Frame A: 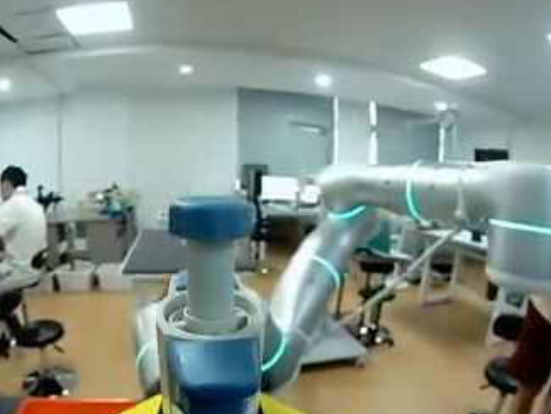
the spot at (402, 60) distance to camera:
3.84 meters
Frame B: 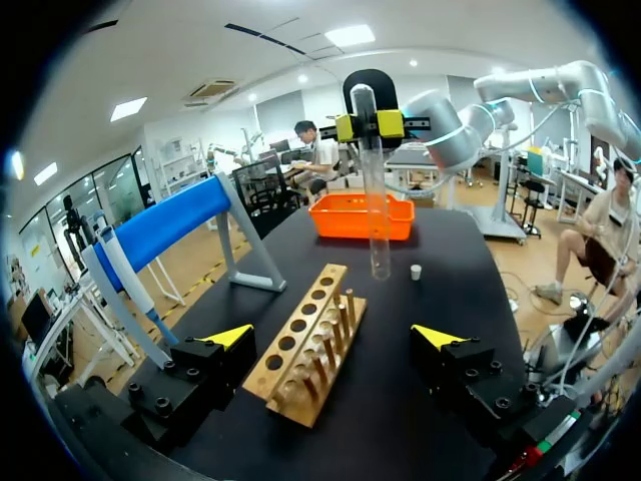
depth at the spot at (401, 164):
1.65 meters
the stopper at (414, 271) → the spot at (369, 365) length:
0.22 meters
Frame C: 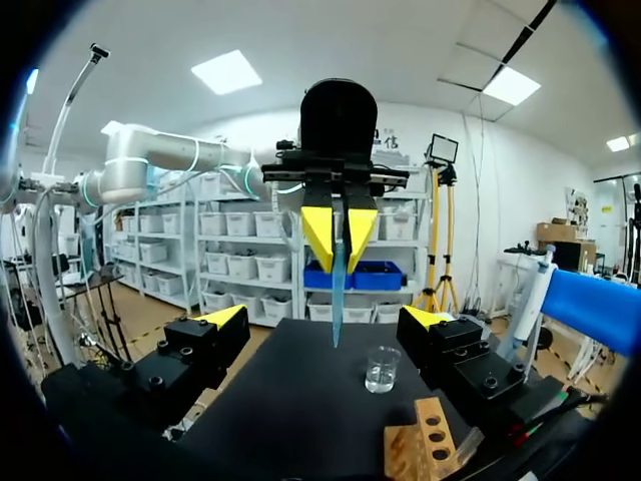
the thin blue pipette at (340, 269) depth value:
0.13 meters
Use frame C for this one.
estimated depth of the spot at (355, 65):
1.57 meters
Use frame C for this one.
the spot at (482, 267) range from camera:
2.08 meters
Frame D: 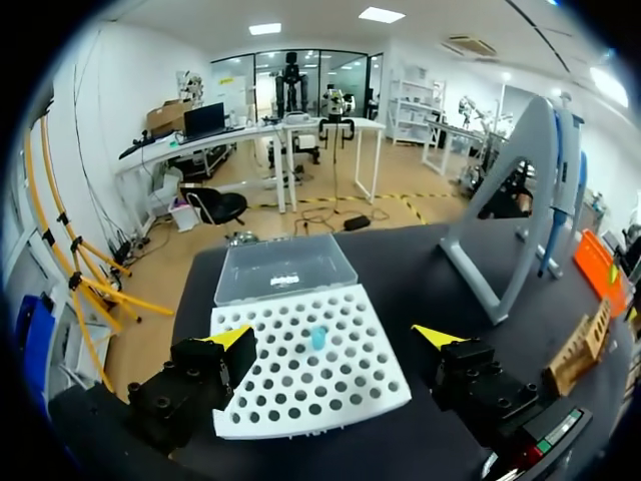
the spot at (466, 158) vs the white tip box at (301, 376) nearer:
The white tip box at (301, 376)
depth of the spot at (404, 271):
0.28 meters
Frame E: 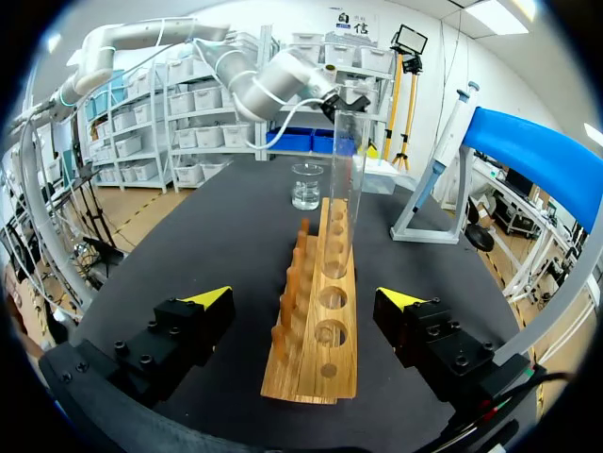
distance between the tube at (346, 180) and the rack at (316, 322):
0.09 meters
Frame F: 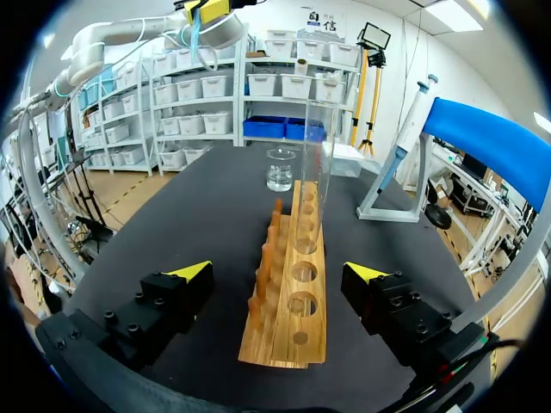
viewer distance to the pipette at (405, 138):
0.22 meters
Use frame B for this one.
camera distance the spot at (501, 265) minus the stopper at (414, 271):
1.03 meters
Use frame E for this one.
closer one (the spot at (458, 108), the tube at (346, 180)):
The tube at (346, 180)
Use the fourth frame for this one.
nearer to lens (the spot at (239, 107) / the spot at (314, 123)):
The spot at (314, 123)
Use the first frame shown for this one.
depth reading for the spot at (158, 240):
2.49 meters
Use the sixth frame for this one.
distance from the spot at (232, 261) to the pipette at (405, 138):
0.32 meters
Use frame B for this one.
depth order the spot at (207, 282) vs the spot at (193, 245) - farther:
The spot at (193, 245)
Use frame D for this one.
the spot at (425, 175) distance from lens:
2.62 meters
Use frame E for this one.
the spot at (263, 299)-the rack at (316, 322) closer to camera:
The rack at (316, 322)
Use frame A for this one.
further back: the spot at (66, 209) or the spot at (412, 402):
The spot at (66, 209)
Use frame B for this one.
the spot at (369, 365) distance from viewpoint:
0.28 meters
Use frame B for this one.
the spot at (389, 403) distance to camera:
0.22 meters
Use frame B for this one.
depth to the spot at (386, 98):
0.21 meters
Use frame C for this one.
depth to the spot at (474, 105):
1.77 meters
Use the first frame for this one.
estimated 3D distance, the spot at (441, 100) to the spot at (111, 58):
4.67 meters
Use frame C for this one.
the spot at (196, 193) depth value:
2.03 meters
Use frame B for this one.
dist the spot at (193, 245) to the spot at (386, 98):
3.31 meters
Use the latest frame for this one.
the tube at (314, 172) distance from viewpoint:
0.12 meters
